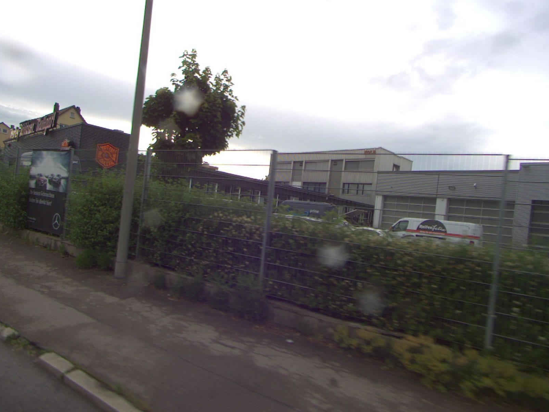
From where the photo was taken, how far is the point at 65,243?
6.69 metres

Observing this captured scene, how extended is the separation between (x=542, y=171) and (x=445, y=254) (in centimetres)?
2395

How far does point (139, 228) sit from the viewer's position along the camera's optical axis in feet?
18.9

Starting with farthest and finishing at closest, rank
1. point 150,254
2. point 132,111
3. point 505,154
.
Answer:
point 150,254, point 132,111, point 505,154

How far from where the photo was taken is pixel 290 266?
14.6 feet

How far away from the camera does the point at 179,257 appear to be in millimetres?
5309

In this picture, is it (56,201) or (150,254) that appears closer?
(150,254)

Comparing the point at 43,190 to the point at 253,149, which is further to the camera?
the point at 43,190

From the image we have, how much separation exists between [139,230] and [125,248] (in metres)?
0.40

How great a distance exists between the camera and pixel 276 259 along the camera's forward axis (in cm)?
449

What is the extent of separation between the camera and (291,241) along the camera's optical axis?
14.1ft

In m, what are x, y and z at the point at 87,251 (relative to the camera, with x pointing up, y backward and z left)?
(-0.80, -6.02, 3.44)

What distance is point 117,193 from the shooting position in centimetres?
603

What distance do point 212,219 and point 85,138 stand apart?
1559 cm

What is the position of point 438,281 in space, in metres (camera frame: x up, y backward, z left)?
(-0.75, -3.57, -1.69)

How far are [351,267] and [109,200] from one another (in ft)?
15.2

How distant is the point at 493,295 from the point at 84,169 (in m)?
6.96

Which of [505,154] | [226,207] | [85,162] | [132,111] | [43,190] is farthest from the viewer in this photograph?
[43,190]

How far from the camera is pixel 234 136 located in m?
9.26

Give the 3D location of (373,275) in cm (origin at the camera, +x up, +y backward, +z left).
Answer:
(-75, -383, -110)

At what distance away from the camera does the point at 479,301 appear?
3.51 m

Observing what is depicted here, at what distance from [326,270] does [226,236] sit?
154cm

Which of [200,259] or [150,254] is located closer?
[200,259]
